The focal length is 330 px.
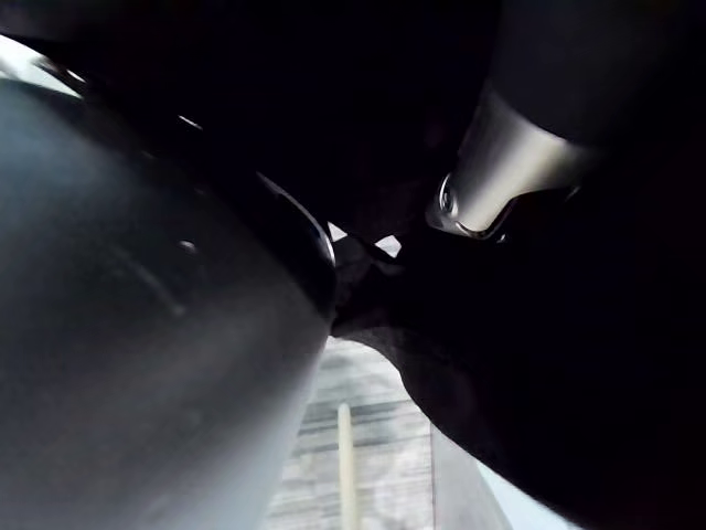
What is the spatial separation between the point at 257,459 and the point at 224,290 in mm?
35

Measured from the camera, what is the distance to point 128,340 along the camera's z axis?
0.172 feet

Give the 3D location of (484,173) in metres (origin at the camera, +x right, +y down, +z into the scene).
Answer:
(0.026, -0.022, 0.071)

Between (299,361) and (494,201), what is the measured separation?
5.8 cm

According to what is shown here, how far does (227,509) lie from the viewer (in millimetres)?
62

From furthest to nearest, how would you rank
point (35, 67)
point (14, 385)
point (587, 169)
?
point (35, 67)
point (587, 169)
point (14, 385)

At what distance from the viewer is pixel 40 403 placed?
4.4 cm

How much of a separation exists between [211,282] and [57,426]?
0.100 feet

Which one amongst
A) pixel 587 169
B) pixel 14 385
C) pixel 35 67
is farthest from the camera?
pixel 35 67

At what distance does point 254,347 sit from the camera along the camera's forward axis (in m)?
0.068

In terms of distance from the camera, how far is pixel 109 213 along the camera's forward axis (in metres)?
0.061

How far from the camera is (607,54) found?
0.045 meters

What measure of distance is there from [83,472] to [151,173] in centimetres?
5.8

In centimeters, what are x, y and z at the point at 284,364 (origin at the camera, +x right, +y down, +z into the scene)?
(-1.7, 2.0, 7.4)

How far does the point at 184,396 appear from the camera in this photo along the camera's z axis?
0.056 metres

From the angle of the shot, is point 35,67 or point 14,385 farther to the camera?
point 35,67

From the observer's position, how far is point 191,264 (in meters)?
0.065

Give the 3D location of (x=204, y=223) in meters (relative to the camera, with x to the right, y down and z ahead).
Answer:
(-0.035, -0.011, 0.074)

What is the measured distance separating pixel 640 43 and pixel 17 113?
0.342 ft

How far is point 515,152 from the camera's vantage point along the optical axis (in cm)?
6.3

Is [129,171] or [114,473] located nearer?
[114,473]

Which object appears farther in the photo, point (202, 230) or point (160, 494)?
point (202, 230)

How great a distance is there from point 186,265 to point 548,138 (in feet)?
0.230
